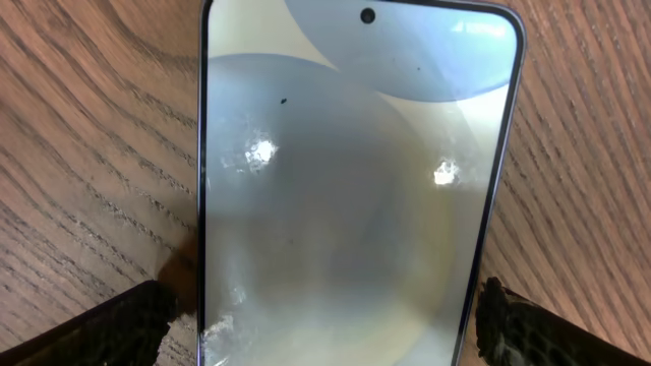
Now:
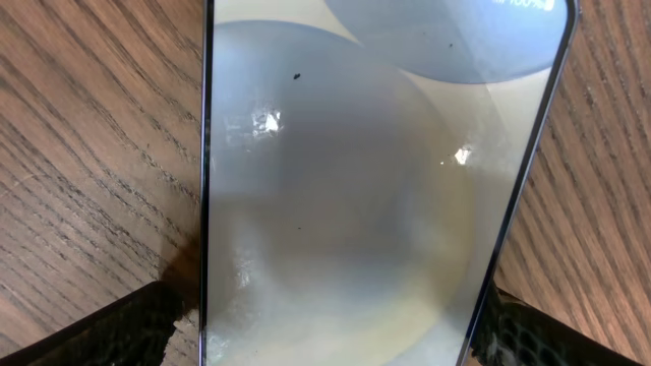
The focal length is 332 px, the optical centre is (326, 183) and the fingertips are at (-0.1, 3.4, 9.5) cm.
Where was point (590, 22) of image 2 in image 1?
[532, 45]
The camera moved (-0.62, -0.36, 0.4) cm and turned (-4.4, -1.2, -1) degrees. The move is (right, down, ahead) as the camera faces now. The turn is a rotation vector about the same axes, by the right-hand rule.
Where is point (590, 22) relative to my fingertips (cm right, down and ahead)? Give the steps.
In image 1: (532, 45)
Lens distortion: small
With the camera's turn undone = (532, 45) rotated by (4.4, 1.2, 1) degrees = (552, 16)
Shift in x = 552 - 590 = -38 px
Pixels from centre = 552 - 326 = 226 px
Depth = (focal length * move right - pixels from centre * move ahead) / shift = (332 * (-0.62) - 226 * 0.4) / (-38) = (-205.84 - 90.4) / (-38) = -296.24 / (-38) = 7.8 cm
Right of the camera = (x - centre x) * depth / focal length = (590 - 326) * 7.8 / 332 = 6.2 cm
Down from the camera = (y - centre y) * depth / focal length = (22 - 183) * 7.8 / 332 = -3.8 cm
Offset = (right, down, depth) - fingertips = (6.2, -3.8, 7.8) - (-0.1, 3.4, 9.5) = (6.3, -7.2, -1.7) cm
Is that point where the fingertips would close? no
